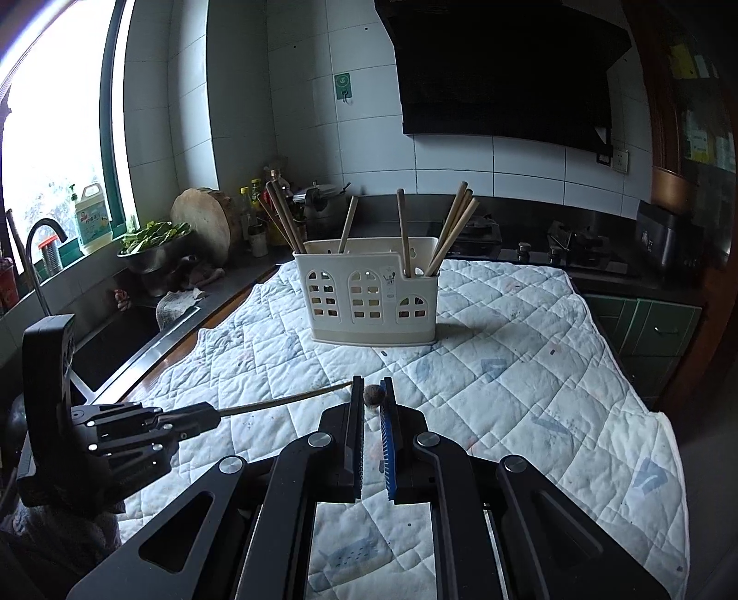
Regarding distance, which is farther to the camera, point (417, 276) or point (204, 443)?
point (417, 276)

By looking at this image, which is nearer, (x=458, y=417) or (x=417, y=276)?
(x=458, y=417)

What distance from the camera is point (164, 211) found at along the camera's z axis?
0.889 metres

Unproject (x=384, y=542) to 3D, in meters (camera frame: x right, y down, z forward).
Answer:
(0.014, 0.188, 0.180)

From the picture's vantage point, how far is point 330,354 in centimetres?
40.6

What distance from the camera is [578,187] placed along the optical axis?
0.875 meters

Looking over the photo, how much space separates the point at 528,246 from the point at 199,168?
3.920 feet

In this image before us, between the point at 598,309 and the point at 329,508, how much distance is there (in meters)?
0.828

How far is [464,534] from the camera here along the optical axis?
4.2 cm

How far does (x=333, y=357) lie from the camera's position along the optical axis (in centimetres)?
39.7

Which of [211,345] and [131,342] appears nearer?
[211,345]

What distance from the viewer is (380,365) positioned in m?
0.379

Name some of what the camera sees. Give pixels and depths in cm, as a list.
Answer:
- white holder (369, 300): 38.1 cm

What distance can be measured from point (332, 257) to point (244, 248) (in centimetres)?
74.9

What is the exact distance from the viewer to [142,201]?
77.2cm

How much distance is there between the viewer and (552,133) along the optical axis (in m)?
0.756

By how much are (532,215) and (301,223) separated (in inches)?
36.25

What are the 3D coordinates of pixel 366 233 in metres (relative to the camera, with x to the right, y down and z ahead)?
(-0.006, -0.307, 1.048)
